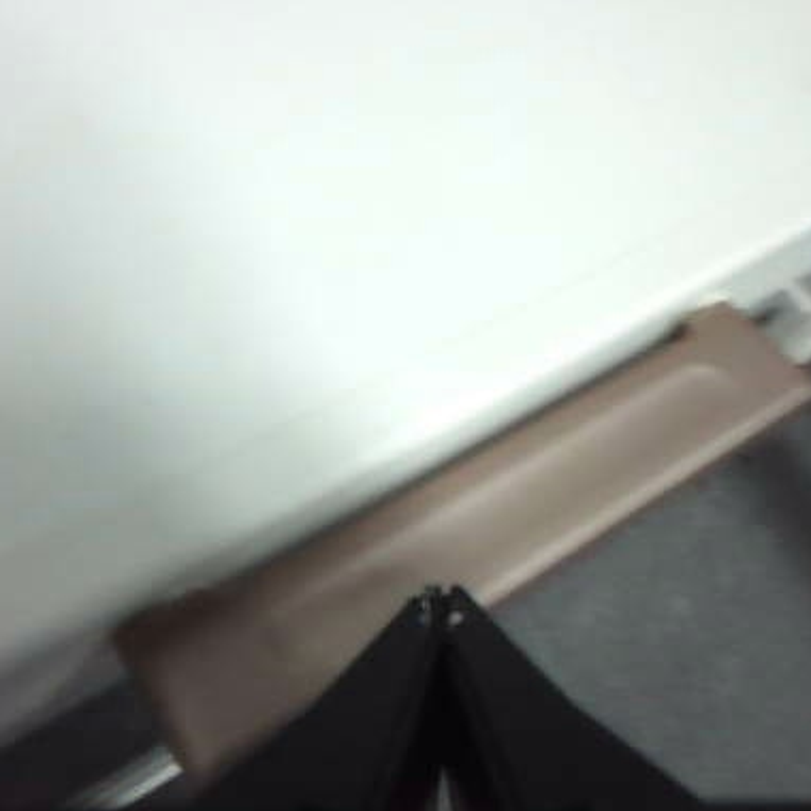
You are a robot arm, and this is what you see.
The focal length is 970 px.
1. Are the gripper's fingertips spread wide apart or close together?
The fingertips are close together.
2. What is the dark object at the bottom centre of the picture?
It is a black gripper with two pointed fingers.
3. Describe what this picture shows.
A black gripper points toward a long brown piece that looks like a handle, set along the edge of a large white surface, with a grey surface below.
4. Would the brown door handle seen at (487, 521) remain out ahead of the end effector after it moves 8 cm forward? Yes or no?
No.
